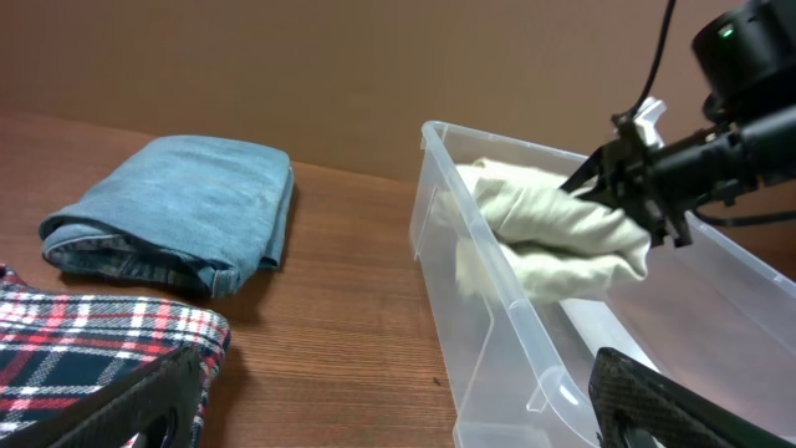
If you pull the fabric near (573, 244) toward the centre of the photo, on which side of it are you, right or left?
left

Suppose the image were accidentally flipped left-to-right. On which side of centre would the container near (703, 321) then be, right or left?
left

